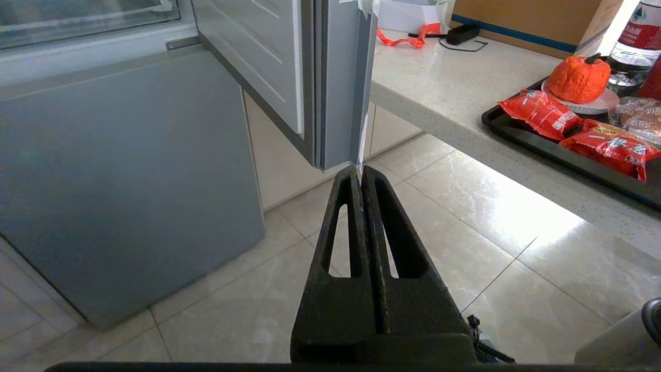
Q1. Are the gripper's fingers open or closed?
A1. Closed, or very nearly so.

Q2. Find the real distance, not the image one, between the spot at (620, 207) and the spot at (143, 228). (Unit: cm) Tell me briefly.
A2. Around 101 cm.

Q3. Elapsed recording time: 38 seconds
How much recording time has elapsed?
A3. The elapsed recording time is 38 seconds.

Q4. At what distance from the camera does the tiled floor at (465, 217) appear? (Unit: cm) Answer in a sentence.
A4. It's 136 cm away.

Q5. Report the depth value at the spot at (620, 207). (Unit: cm) Tell me briefly.
A5. Roughly 34 cm.

Q6. The tiled floor at (465, 217) to the spot at (323, 84), how far? (Unit: cm) Tell me briefly.
A6. Roughly 116 cm.

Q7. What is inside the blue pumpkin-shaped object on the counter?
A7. The pumpkin-shaped object is orange, not blue.

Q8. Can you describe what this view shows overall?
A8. A black gripper points forward over a pale tiled floor, near an open grey door or window panel. On the right is a light countertop holding a dark tray with snacks and a small pumpkin-shaped object, with a cardboard box behind it. A large grey panel stands on the left.

